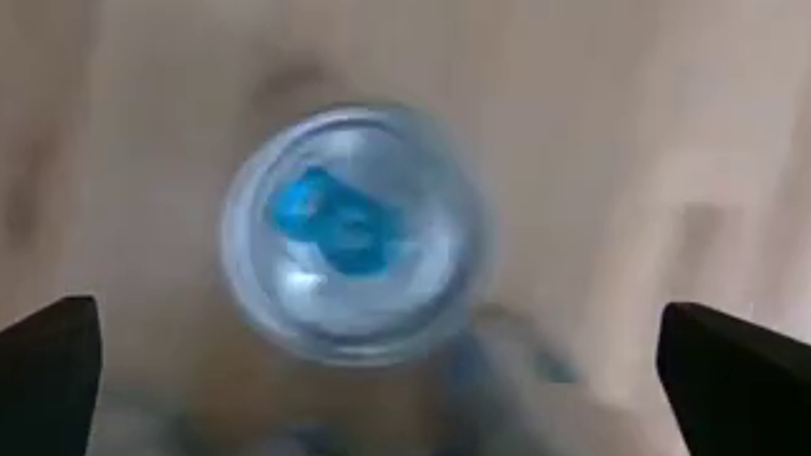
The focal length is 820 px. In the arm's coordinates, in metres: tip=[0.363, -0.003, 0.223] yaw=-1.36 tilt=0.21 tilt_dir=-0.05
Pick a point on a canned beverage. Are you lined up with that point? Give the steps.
Canned beverage: pixel (353, 215)
Where the gripper would land: (360, 239)
Gap right in the image ≈ -0.001 m
Gap up in the image ≈ 0.005 m
Image right, in the arm's axes = (cos(yaw), sin(yaw)) = (cos(-1.36), sin(-1.36)) = (0.209, -0.978)
Image up, in the arm's axes = (-sin(yaw), cos(yaw)) = (0.978, 0.209)
Move = gap right * image right + gap up * image up = -0.001 * (0.209, -0.978) + 0.005 * (0.978, 0.209) = (0.005, 0.002) m
New position = tip + move = (0.363, -0.003) + (0.005, 0.002) = (0.368, -0.001) m
Distance to move = sqrt(0.005^2 + 0.002^2) = 0.005 m
Lined up (within 0.02 m)? 0.005 < 0.02, so yes
